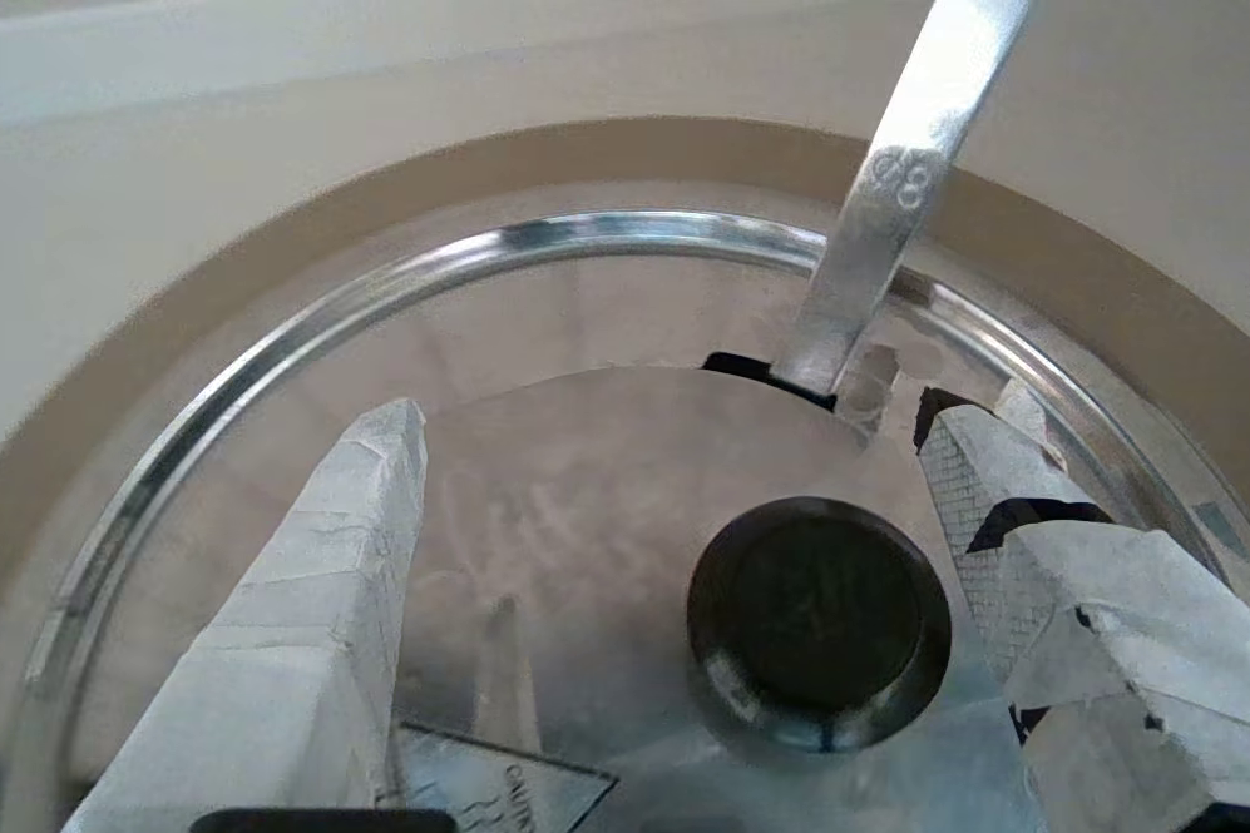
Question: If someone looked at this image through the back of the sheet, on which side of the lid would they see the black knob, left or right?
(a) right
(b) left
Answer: b

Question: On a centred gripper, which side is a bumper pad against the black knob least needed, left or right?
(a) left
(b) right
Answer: a

